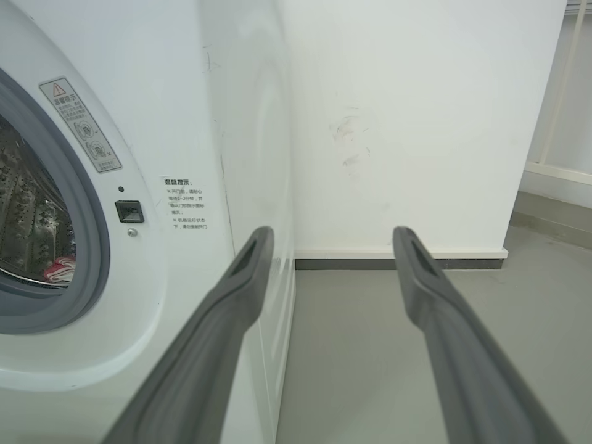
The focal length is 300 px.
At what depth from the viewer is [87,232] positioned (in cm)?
32.2

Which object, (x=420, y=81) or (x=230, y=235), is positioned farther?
(x=420, y=81)

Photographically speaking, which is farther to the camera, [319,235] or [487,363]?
[319,235]

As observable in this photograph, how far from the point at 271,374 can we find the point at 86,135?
0.416 meters

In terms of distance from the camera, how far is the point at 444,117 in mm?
792

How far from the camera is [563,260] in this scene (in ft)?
3.237

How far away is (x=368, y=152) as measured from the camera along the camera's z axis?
860 millimetres

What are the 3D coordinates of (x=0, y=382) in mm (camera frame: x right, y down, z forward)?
(-402, 219, 431)

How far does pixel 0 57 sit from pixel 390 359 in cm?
78.7

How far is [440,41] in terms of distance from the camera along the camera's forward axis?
0.721m

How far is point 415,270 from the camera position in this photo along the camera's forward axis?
0.088m

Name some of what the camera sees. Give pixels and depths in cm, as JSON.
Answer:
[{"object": "white wall", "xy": [404, 124], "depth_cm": 81.4}, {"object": "clothes", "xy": [60, 270], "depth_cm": 49.7}, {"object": "washing machine", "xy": [182, 185], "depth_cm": 27.0}]

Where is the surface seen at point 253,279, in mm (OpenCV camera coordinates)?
(-12, 16, 89)

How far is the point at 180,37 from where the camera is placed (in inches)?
8.66

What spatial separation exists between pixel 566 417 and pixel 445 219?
21.85 inches

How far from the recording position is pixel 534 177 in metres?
1.353

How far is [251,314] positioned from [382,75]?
83.3 centimetres

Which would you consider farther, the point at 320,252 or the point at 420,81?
the point at 320,252
